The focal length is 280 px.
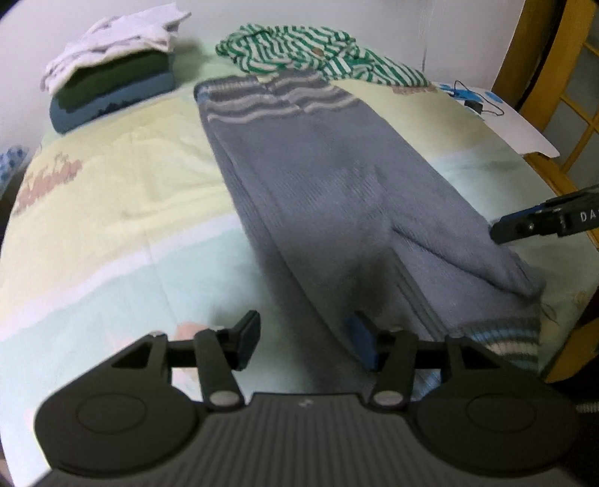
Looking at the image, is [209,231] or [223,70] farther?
[223,70]

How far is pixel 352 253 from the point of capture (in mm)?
206

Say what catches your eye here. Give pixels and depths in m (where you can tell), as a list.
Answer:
- green-and-white striped garment (318,56): 0.433 m
- bed (112,232): 0.204 m
- cable (501,111)
- grey knitted garment (337,187): 0.243 m

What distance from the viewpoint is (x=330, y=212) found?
0.226 m

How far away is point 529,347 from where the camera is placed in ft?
0.523

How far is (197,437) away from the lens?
0.044 meters

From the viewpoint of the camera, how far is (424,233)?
213 mm

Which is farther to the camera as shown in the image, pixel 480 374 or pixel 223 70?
pixel 223 70

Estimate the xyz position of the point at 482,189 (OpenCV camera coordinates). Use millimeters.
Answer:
(213, -72, 288)

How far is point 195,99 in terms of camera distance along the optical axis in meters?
0.334

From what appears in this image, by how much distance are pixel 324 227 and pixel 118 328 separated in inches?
6.92

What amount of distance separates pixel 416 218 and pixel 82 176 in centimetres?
36.3

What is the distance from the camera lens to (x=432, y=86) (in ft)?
1.507

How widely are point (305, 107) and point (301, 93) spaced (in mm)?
41

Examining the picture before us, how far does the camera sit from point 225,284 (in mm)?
191

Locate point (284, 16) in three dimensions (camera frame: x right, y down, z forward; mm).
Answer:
(-57, -568, 504)

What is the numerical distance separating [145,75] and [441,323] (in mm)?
484

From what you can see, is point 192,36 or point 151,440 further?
point 192,36
